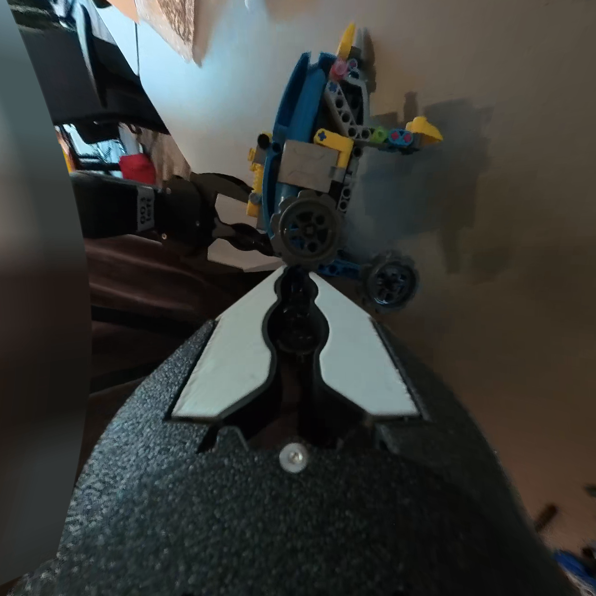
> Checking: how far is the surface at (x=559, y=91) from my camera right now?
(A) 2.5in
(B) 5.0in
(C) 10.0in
(B)
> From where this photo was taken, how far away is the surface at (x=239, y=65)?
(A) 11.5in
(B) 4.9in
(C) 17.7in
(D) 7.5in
(A)
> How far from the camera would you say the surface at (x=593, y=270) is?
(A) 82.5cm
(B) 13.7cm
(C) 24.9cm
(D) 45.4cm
(B)
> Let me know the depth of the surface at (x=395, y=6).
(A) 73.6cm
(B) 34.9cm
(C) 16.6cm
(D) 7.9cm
(C)
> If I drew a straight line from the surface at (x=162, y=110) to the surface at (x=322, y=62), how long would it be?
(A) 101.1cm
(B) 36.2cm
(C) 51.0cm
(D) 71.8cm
(C)
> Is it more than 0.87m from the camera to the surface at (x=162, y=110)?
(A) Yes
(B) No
(B)
